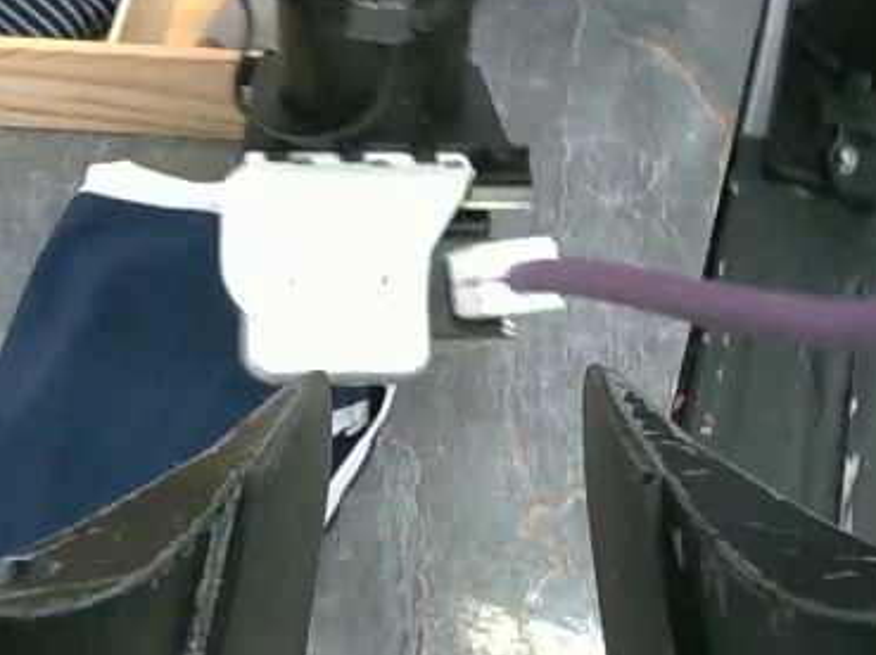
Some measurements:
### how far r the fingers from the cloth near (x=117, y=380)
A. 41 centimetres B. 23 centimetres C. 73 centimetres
B

